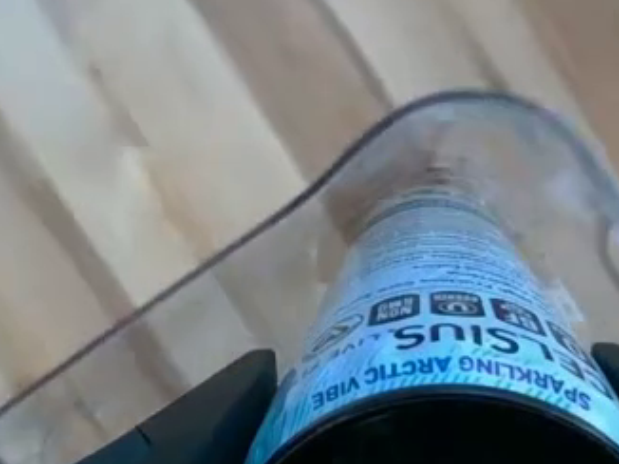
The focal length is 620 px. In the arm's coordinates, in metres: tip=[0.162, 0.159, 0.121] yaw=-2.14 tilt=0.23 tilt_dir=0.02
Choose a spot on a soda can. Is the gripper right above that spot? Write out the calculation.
Soda can: at (449, 383)
Spot straight below the gripper: (434, 372)
Error right in the image ≈ 0.002 m
Error up in the image ≈ 0.013 m
Image right, in the arm's axes = (cos(yaw), sin(yaw)) = (cos(-2.14), sin(-2.14)) = (-0.539, -0.842)
Image up, in the arm's axes = (-sin(yaw), cos(yaw)) = (0.842, -0.539)
Move = error right × image right + error up × image up = 0.002 × (-0.539, -0.842) + 0.013 × (0.842, -0.539) = (0.010, -0.009) m
New position = tip + move = (0.162, 0.159) + (0.010, -0.009) = (0.172, 0.150) m
Length of the move = √(0.010² + (-0.009)²) = 0.013 m
Lined up (within 0.02 m)? 0.013 < 0.02, so yes
